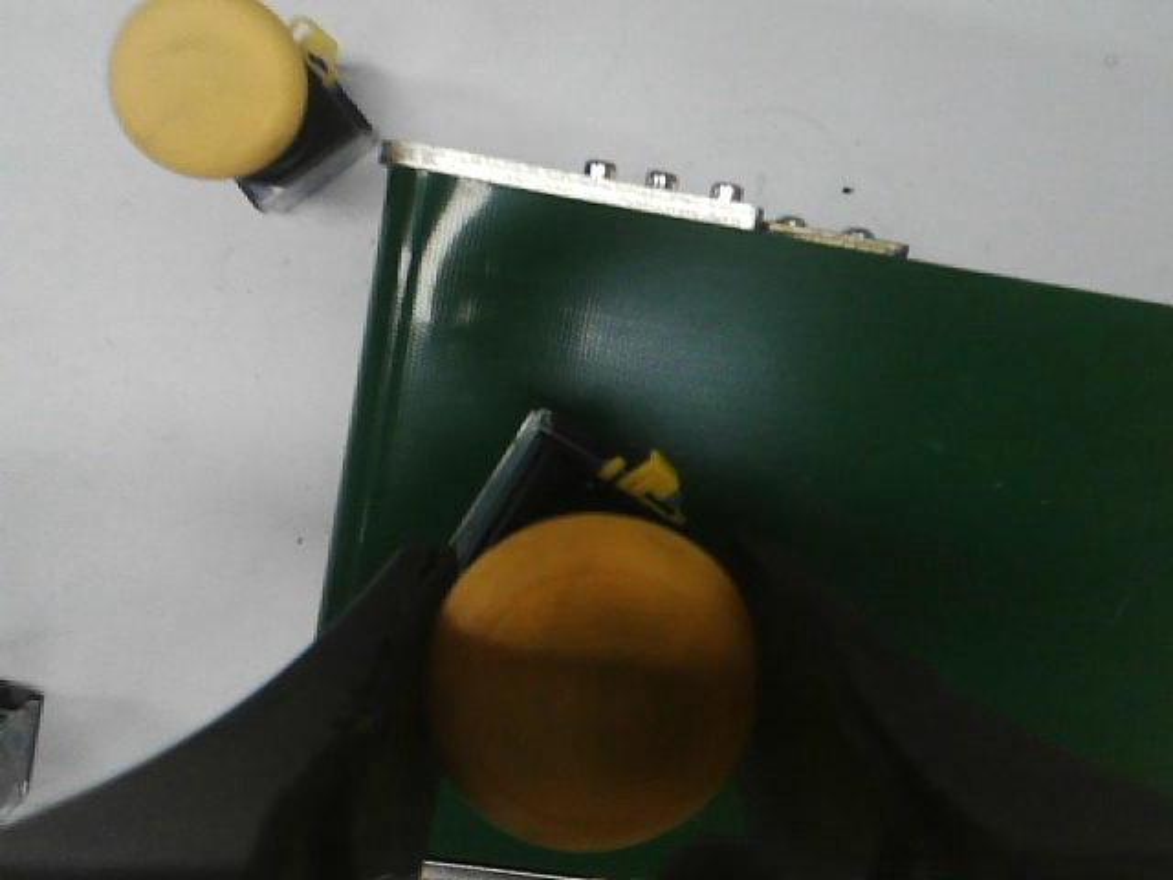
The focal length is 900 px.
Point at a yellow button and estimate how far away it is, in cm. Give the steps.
Position in the image: (209, 87)
Edges: (110, 88), (306, 88)
Apparent span = 306 − 110 = 196 px
Actual span ≈ 3.8 cm
Distance = focal length × actual span ÷ apparent span = 900 × 3.8 ÷ 196 = 17.4 cm
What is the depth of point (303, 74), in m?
0.183
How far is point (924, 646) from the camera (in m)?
0.204
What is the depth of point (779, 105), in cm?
25.6
